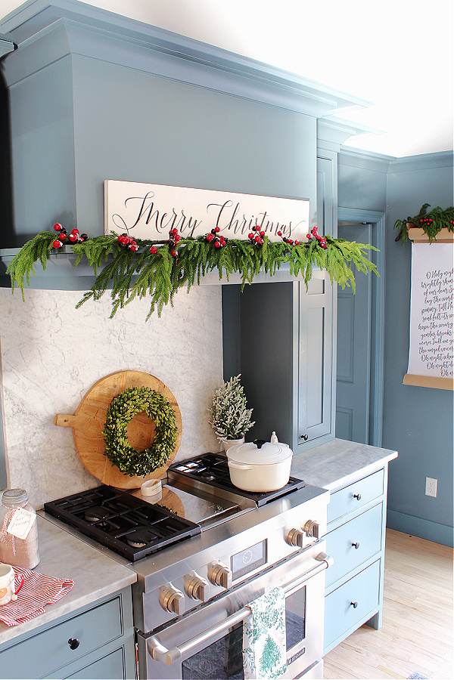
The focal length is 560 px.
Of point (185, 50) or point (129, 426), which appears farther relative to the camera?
point (129, 426)

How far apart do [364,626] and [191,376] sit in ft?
5.25

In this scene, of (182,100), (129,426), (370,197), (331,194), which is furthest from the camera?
(370,197)

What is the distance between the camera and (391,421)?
3.79 meters

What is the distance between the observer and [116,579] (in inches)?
60.9

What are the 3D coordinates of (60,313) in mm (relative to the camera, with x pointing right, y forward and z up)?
(-605, 2016, 95)

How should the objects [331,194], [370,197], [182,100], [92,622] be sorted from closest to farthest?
1. [92,622]
2. [182,100]
3. [331,194]
4. [370,197]

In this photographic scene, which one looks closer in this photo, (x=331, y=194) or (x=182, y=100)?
(x=182, y=100)

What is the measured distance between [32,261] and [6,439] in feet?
2.17

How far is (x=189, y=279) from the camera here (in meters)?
1.72

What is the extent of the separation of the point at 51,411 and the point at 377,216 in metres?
2.48

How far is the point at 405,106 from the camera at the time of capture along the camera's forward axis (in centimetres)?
261

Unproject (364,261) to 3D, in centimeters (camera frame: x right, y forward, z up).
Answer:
(53, 214, 30)

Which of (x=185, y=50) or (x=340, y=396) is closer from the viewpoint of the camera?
(x=185, y=50)

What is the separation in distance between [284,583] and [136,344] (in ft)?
3.52

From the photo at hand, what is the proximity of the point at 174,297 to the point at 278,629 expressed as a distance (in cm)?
136

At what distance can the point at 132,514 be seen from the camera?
1.93 metres

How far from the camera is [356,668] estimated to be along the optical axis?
2533 millimetres

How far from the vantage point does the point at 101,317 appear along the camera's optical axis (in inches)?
84.4

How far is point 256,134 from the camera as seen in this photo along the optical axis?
2.09 m

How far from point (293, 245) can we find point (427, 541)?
8.47 ft

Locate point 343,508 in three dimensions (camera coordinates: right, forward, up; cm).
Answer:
(50, 241, -73)

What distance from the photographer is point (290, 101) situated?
2188 mm
